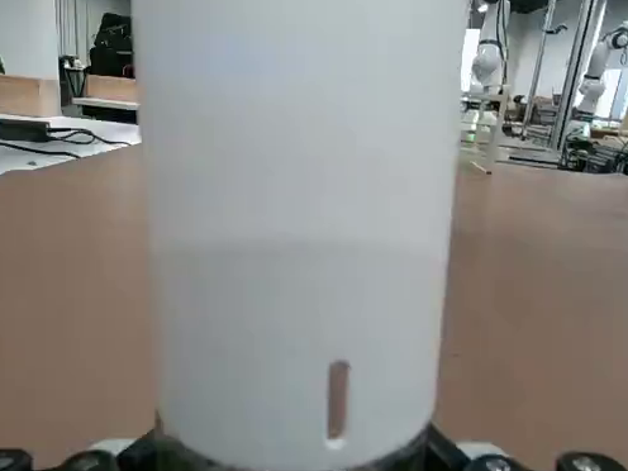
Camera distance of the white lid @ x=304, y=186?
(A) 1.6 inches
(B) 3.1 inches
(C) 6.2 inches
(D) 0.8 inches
(B) 3.1 inches
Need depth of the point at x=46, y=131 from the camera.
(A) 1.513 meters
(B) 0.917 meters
(B) 0.917 meters
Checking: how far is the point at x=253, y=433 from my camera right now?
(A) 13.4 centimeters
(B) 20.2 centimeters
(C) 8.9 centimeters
(C) 8.9 centimeters
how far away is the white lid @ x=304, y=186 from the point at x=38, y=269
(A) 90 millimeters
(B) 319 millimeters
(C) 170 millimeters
(B) 319 millimeters
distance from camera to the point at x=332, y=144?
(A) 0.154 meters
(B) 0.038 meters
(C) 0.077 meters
(C) 0.077 meters
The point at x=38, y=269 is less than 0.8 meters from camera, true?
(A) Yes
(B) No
(A) Yes
